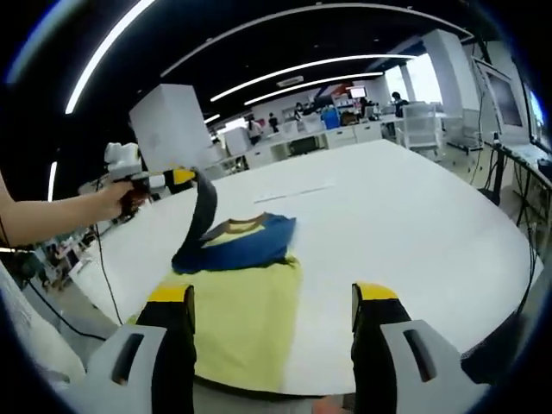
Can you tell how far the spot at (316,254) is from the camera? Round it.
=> 33 cm.
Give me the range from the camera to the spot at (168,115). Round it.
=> 244 cm.
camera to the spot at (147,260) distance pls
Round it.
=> 52 cm.
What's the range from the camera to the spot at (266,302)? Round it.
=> 26 cm.
